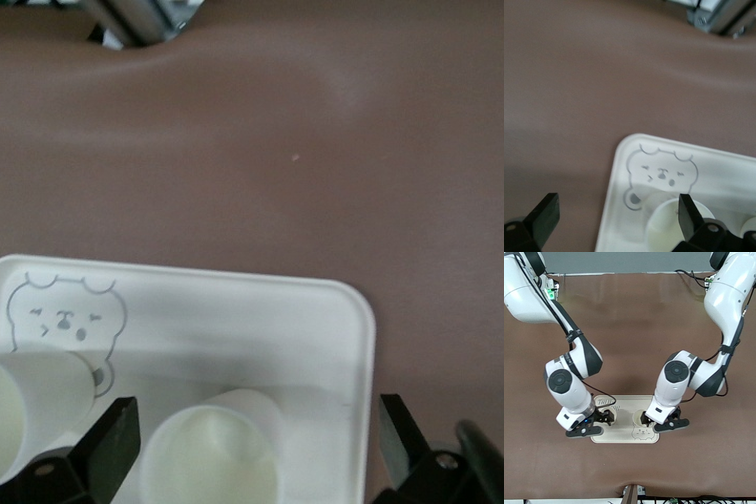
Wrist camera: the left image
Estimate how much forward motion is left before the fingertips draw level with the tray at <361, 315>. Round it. Around 0.12 m
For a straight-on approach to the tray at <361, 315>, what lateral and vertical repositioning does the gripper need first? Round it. 0.06 m right; 0.00 m up
